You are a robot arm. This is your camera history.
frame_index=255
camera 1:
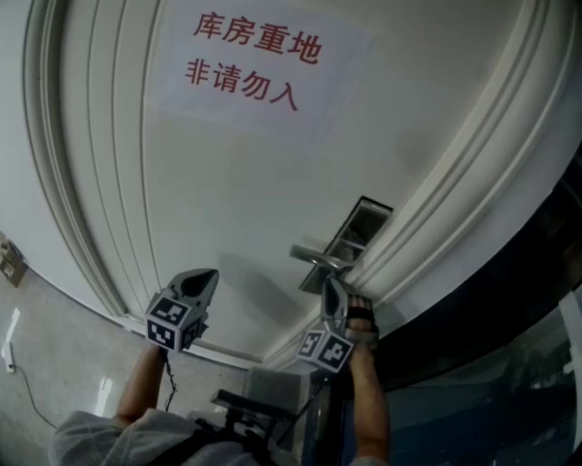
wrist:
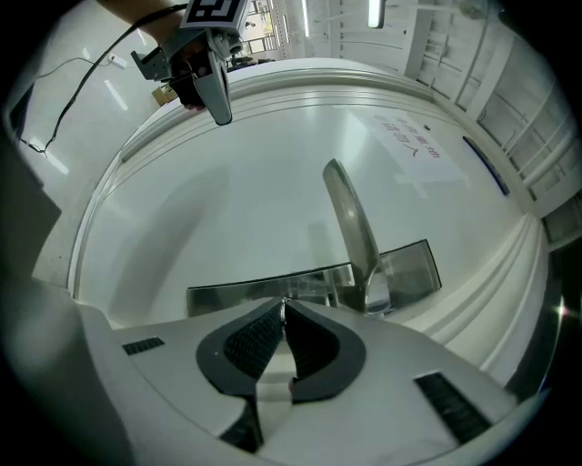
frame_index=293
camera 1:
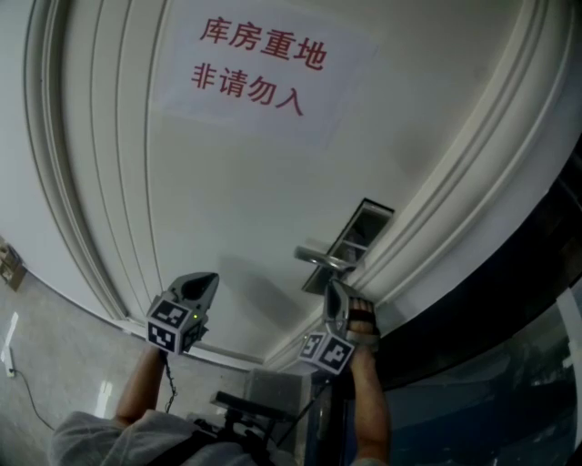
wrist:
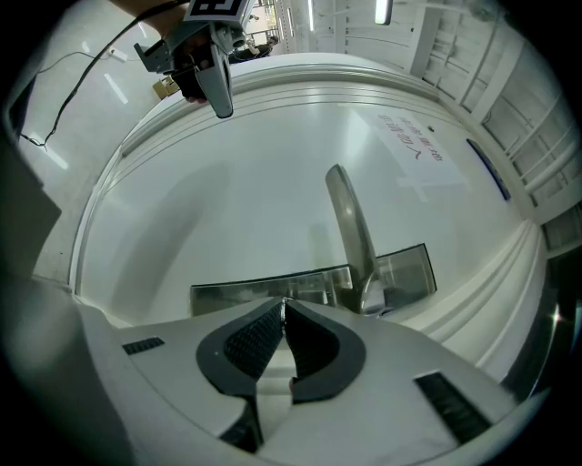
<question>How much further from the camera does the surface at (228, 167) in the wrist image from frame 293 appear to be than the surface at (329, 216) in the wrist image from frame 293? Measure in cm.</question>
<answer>The depth of the surface at (228, 167) in the wrist image from frame 293 exceeds that of the surface at (329, 216) in the wrist image from frame 293 by 5.6 centimeters.</answer>
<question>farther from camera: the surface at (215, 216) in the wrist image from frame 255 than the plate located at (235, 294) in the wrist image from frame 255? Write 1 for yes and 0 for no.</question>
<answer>1</answer>
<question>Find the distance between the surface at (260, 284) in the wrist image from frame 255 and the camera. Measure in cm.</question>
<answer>Along the camera's viewing axis, the surface at (260, 284) in the wrist image from frame 255 is 14.7 centimeters out.</answer>
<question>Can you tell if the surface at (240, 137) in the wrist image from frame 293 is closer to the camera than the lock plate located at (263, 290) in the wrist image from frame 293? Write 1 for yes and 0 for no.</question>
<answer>0</answer>
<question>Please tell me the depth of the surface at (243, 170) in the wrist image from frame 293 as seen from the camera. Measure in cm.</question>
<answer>The surface at (243, 170) in the wrist image from frame 293 sits 22.9 centimeters from the camera.</answer>
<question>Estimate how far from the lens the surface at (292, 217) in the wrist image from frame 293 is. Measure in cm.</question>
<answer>The camera sees the surface at (292, 217) in the wrist image from frame 293 at a depth of 18.6 centimeters.</answer>
